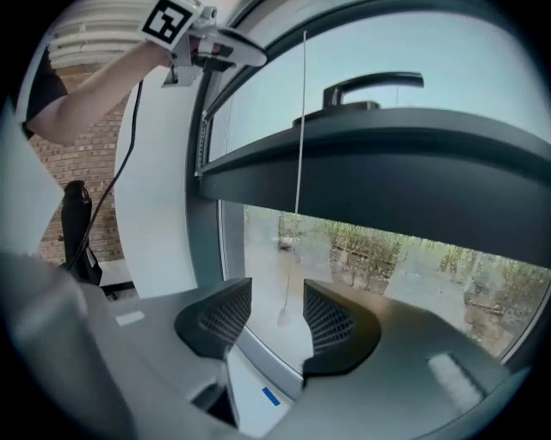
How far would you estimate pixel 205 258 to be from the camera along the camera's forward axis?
18.28 inches

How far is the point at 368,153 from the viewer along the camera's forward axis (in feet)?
0.283

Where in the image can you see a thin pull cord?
[302,127]

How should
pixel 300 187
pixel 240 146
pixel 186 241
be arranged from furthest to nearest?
pixel 186 241 > pixel 240 146 > pixel 300 187

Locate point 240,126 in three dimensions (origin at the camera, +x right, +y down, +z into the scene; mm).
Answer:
(-117, -276, 349)

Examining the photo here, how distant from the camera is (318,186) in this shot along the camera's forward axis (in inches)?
4.89

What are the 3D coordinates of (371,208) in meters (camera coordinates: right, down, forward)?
(0.075, -0.006, 0.092)

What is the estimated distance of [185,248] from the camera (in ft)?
1.394

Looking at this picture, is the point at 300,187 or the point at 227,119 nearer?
the point at 300,187

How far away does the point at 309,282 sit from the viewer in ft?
0.313

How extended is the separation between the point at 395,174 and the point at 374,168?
1.8 centimetres

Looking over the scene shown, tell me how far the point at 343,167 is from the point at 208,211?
0.460 m

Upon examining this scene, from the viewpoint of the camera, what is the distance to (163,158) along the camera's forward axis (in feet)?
1.058

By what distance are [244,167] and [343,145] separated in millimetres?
163

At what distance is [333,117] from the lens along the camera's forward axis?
0.314ft

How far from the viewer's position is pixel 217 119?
1.154 feet

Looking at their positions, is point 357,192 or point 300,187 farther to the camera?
point 300,187

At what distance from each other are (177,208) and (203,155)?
206 millimetres
